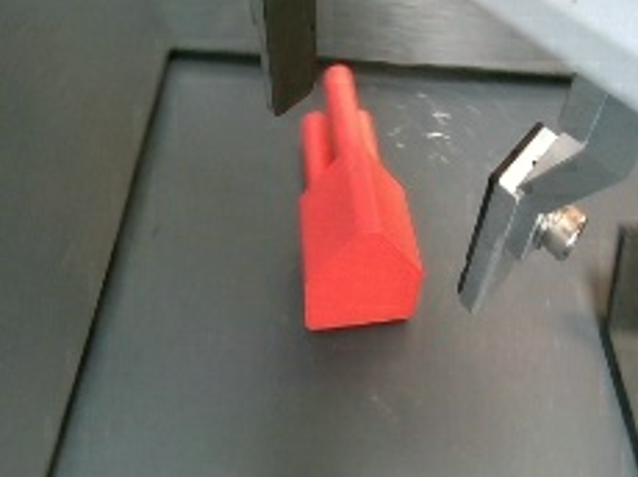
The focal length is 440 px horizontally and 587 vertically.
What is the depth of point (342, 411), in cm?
19.5
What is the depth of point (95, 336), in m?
0.20
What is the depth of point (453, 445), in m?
0.19
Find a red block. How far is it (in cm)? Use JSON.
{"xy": [361, 253], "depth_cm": 18.0}
